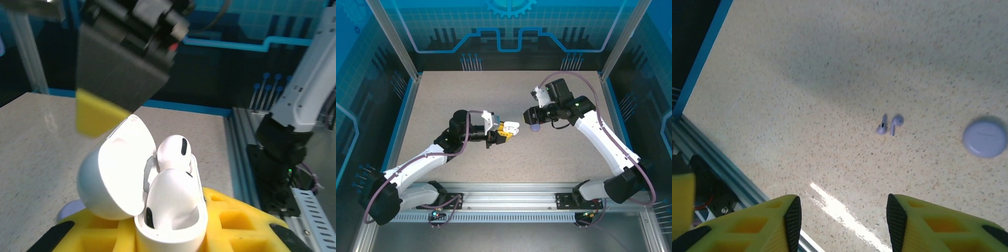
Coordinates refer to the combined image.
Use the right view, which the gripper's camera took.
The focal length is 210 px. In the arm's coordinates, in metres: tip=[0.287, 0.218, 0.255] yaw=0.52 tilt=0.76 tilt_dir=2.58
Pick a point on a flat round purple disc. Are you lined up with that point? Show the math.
Flat round purple disc: pixel (986, 137)
Spot straight below the gripper: (909, 178)
Offset right in the picture ≈ 0.102 m
Offset up in the picture ≈ 0.053 m
Picture right, in the arm's axes = (cos(yaw), sin(yaw)) = (cos(0.52), sin(0.52)) = (0.868, 0.497)
Picture up, in the arm's axes = (-sin(yaw), cos(yaw)) = (-0.497, 0.868)
Move = offset right * picture right + offset up * picture up = 0.102 * (0.868, 0.497) + 0.053 * (-0.497, 0.868) = (0.062, 0.097) m
Goal = tip + move = (0.287, 0.218) + (0.062, 0.097) = (0.349, 0.315) m
Distance to move = sqrt(0.062^2 + 0.097^2) = 0.115 m
Lined up (within 0.02 m)? 0.115 >= 0.02, so no
